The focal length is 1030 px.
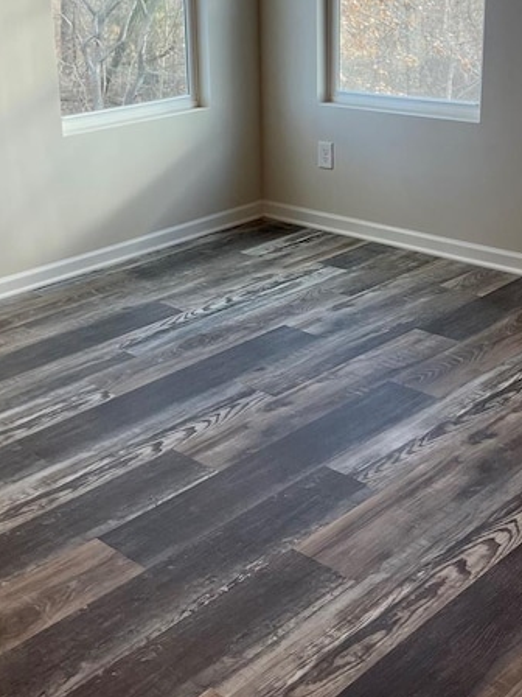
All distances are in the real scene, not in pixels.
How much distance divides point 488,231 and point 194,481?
212 cm

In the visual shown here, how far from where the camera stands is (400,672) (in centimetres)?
212

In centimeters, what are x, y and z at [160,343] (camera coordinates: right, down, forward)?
(-36, -2, 369)

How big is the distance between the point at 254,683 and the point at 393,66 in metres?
3.13

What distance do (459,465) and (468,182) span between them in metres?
1.85

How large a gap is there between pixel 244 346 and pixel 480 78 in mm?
1560

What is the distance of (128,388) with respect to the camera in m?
3.34

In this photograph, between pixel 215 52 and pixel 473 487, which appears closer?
pixel 473 487

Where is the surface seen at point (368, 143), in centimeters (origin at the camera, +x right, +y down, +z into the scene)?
(49, -93, 465)

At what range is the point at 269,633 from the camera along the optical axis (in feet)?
7.32

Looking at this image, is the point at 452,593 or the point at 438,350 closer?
the point at 452,593

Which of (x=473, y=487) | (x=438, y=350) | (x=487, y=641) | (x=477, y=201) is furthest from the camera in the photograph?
(x=477, y=201)

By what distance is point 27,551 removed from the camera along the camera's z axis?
2515 mm

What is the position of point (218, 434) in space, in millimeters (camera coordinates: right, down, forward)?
(-126, 248, 3039)

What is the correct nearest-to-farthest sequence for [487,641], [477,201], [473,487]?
[487,641]
[473,487]
[477,201]

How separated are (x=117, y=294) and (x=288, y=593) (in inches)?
81.8

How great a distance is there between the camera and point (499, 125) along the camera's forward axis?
4.17 m

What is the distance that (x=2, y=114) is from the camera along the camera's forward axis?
3.96 metres

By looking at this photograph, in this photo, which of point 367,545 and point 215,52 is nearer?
point 367,545

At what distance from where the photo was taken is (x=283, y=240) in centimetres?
481

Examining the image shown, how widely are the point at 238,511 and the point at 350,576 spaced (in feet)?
1.22

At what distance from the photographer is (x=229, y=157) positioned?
4.94 meters

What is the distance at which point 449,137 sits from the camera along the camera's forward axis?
4351mm
